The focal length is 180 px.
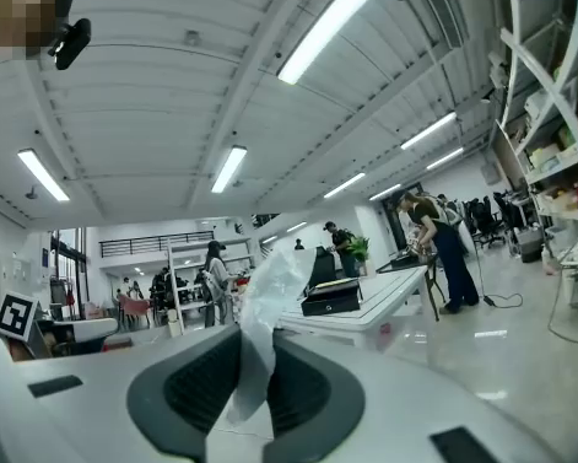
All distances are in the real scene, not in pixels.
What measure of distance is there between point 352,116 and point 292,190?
2.654 metres

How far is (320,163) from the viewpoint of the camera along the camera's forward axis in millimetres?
4149

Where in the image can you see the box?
(333, 296)

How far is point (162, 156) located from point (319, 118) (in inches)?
98.12

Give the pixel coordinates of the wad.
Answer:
(266, 290)

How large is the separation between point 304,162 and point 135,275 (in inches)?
293.58

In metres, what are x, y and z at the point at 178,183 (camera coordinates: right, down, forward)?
(-2.086, -0.946, 3.074)

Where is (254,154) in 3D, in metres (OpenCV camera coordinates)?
(-0.565, -1.363, 3.068)

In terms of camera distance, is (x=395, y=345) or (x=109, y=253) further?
(x=109, y=253)

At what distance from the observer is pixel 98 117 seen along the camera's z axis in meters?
1.164

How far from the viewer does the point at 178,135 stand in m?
2.027

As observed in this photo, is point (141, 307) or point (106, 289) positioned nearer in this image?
point (141, 307)

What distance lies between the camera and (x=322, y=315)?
751mm

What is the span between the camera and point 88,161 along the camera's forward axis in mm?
1574

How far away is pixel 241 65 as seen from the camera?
1424mm

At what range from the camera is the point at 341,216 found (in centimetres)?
587.2

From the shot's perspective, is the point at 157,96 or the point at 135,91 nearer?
the point at 135,91

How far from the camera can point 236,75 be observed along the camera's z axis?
59.54 inches

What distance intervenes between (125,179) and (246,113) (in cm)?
230.2
